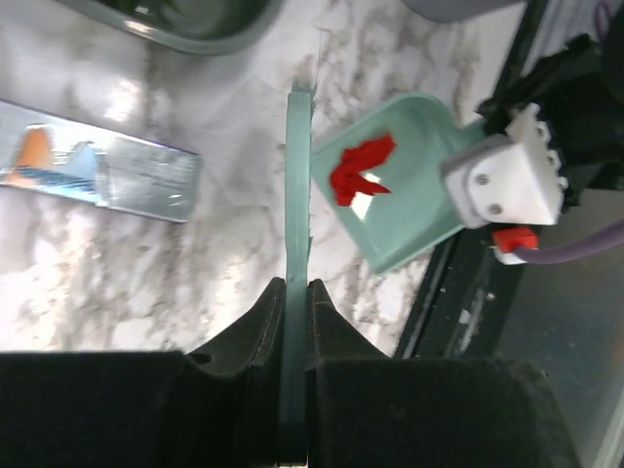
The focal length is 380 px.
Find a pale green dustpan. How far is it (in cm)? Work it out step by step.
Location: (393, 226)
Edges: (371, 112), (451, 234)
Apparent span = sqrt((451 - 371)**2 + (234 - 112)**2) = 146 px
Physical span ~ 13.7 cm
Depth = focal length * physical span / apparent span = 380 * 13.7 / 146 = 35.7 cm
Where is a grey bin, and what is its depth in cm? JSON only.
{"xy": [241, 28], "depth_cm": 24.5}
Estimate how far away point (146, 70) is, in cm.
27.0
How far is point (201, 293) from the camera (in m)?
0.314
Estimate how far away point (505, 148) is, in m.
0.198
